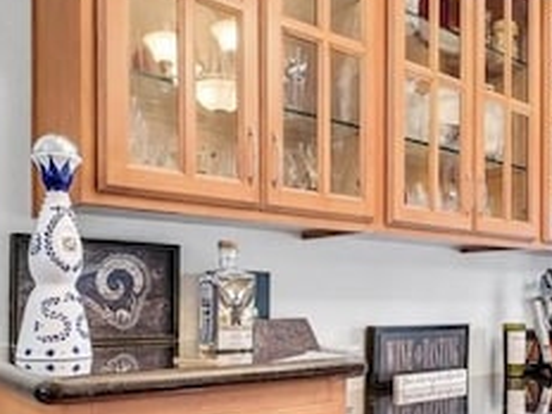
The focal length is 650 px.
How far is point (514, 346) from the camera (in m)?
2.414
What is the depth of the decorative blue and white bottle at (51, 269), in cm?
101.2
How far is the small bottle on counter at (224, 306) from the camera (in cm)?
130.8
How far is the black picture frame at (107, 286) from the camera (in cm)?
141.0
